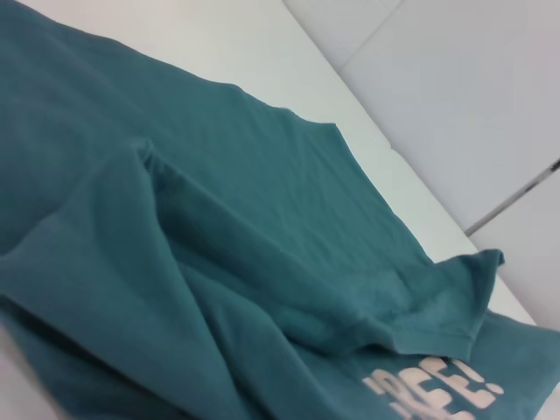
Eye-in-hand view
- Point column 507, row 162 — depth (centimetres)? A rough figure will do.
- ~86 centimetres
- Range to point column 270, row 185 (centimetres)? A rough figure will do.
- ~48 centimetres
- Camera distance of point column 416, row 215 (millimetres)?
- ~754 millimetres
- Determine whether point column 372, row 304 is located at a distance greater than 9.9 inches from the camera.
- yes
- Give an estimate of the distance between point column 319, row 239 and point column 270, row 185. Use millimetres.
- ~66 millimetres
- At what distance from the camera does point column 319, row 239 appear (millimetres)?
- ~471 millimetres
